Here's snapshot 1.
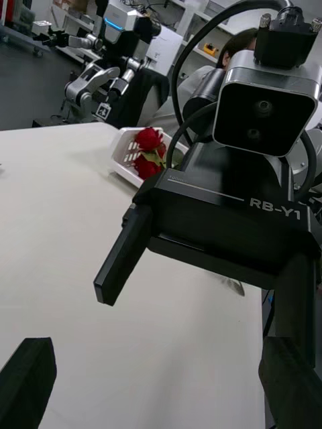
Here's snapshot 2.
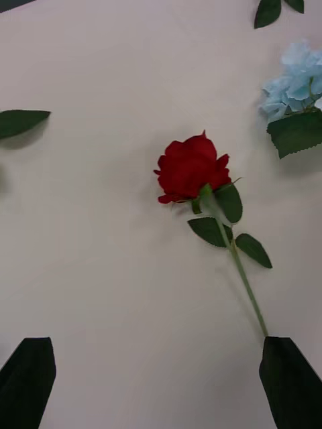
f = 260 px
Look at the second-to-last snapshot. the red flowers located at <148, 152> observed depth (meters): 0.763
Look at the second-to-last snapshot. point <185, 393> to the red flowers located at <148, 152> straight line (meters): 0.598
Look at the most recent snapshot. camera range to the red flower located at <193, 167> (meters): 0.276
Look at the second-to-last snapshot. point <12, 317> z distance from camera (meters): 0.306
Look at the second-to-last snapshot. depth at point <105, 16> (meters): 1.900
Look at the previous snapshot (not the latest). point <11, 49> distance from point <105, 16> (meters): 3.563
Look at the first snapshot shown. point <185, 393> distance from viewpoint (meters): 0.329
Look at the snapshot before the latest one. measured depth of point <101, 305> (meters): 0.375
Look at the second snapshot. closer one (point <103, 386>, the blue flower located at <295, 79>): point <103, 386>
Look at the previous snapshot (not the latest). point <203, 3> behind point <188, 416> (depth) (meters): 4.653
